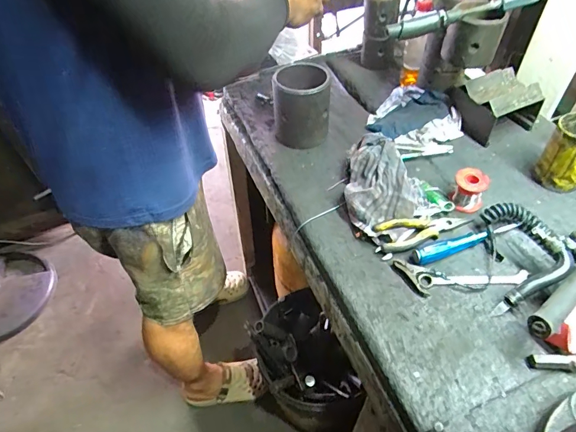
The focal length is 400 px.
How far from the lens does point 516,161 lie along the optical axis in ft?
2.49

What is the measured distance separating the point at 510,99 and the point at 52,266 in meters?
1.73

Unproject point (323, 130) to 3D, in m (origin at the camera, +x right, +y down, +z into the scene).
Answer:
(0.075, -0.178, 0.836)

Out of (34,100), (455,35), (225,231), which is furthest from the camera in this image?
(225,231)

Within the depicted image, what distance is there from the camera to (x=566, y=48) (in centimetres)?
91.9

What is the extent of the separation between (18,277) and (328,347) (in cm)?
137.4

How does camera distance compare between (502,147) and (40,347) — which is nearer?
(502,147)

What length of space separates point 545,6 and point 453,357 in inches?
33.14

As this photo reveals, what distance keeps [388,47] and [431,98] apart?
8.56 inches

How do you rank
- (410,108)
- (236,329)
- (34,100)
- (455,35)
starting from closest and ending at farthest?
(455,35)
(34,100)
(410,108)
(236,329)

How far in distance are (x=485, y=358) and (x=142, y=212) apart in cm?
57.0

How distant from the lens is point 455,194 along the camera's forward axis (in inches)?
27.57

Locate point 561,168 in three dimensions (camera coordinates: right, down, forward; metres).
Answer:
(0.457, -0.080, 0.669)

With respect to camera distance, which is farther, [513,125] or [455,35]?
[513,125]

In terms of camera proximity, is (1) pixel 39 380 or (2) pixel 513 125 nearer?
(2) pixel 513 125

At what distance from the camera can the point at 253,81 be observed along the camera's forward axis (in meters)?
1.01

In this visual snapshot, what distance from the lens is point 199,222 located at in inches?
30.87

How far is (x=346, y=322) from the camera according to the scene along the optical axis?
59.2 cm

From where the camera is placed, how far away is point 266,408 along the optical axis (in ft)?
4.13

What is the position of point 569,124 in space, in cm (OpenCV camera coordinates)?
(47.9, -15.5, 68.0)

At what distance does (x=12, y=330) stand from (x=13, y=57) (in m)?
1.25

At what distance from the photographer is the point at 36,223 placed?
171.4cm

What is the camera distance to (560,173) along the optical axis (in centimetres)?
67.7
